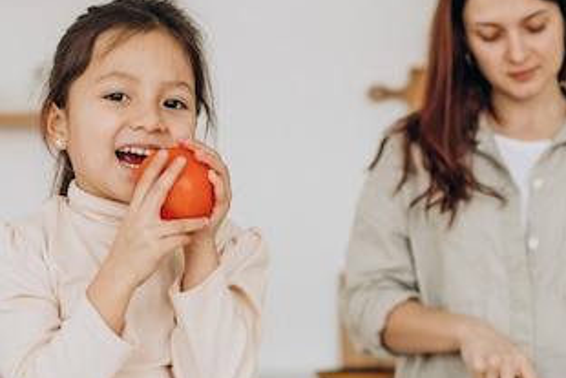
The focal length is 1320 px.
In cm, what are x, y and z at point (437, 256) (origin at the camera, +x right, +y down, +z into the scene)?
(26, 11, 218)

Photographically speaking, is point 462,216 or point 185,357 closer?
point 185,357

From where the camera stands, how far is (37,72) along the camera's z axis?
3.67m

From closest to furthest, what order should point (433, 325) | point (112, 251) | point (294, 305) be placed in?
point (112, 251) < point (433, 325) < point (294, 305)

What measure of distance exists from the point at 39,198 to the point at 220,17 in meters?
0.74

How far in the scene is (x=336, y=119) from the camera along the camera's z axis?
382 cm

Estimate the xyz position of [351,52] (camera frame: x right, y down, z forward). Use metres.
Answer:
(0.20, -0.40, 3.82)

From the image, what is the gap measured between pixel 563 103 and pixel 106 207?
999 millimetres

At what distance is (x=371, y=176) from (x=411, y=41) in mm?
1637

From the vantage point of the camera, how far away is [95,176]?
5.01 ft

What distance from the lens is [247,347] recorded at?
4.76 feet

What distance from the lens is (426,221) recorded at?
7.17 ft

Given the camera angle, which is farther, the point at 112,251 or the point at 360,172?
the point at 360,172

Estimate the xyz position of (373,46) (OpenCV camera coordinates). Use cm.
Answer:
(26, -41, 382)

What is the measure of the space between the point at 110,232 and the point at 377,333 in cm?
71

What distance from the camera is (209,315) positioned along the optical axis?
1420 millimetres

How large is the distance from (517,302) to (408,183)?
27 cm

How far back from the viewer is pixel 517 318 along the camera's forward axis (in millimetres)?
2124

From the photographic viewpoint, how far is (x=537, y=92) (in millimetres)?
2123

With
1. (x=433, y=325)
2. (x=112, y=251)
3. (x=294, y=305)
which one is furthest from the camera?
(x=294, y=305)

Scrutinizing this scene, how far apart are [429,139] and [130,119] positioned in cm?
79

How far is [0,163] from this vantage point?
3863 mm

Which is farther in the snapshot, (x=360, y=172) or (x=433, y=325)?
(x=360, y=172)
